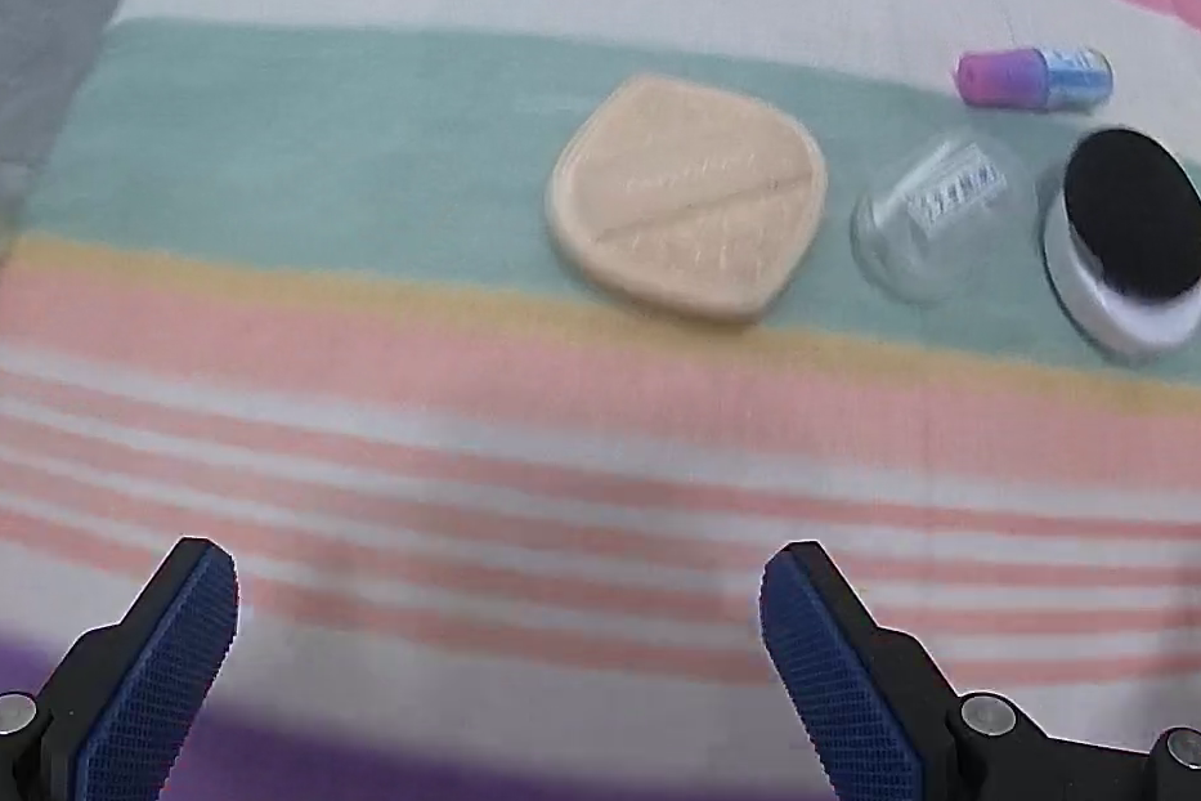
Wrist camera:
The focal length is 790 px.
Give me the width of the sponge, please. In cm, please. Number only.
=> 6.4
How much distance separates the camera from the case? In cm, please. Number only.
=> 17.8
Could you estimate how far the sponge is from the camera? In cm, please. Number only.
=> 18.0
